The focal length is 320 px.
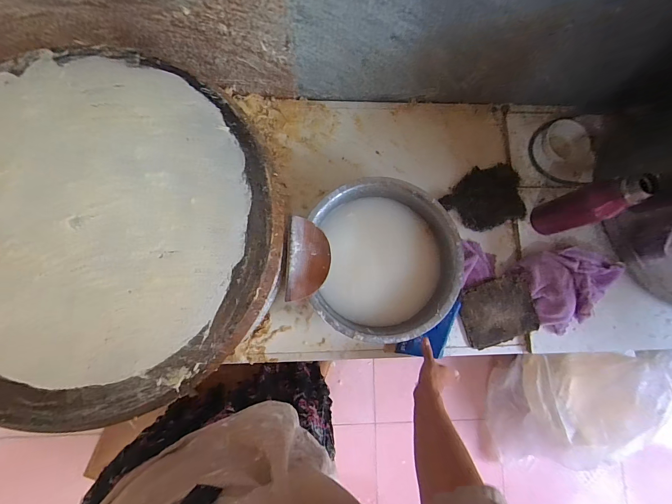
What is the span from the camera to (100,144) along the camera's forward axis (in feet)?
1.526

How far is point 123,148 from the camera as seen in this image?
46.7cm

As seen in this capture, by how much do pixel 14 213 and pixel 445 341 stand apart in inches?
30.81

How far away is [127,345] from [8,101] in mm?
390

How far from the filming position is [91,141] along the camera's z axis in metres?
0.464

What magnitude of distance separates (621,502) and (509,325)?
106.4 centimetres

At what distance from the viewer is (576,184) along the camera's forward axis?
821 millimetres

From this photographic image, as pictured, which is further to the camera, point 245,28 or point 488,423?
point 488,423

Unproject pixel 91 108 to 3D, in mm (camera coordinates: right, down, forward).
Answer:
(-358, -210, 475)

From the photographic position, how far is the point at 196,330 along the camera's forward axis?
44.4cm

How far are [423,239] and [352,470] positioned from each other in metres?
0.996

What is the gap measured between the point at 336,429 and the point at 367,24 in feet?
4.280

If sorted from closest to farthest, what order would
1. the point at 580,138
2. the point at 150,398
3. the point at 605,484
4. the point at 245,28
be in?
the point at 150,398 → the point at 245,28 → the point at 580,138 → the point at 605,484

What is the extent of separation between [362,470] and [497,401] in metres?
0.554

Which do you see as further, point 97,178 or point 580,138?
point 580,138

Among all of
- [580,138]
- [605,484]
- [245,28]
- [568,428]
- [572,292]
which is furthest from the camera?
[605,484]

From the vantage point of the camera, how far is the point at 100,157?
46.1 centimetres

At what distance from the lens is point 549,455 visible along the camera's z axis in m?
1.081

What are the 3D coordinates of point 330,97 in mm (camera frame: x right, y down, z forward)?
(-13, -389, 818)

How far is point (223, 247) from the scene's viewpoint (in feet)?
1.524

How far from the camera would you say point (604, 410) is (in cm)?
96.8

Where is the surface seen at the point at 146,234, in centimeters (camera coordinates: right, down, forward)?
(-26.6, -2.5, 45.5)

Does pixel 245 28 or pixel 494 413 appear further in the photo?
pixel 494 413
